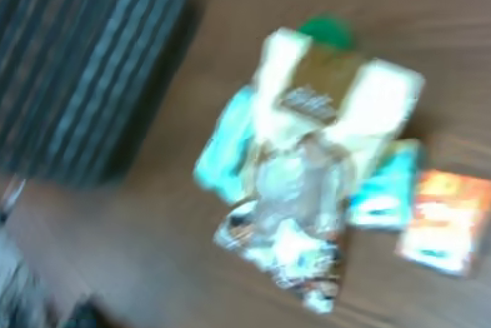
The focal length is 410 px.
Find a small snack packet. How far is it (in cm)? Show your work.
Location: (455, 197)
Opposite edges: (432, 265), (462, 175)
Size in pixels = sqrt((462 - 432)^2 + (265 - 175)^2) = 95 px
Physical size: about 7.5 cm
Depth = focal length * physical size / size in pixels = 410 * 7.5 / 95 = 32.4 cm
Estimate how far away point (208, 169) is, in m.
0.47
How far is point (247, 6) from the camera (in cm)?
56.7
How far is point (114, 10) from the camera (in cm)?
50.9
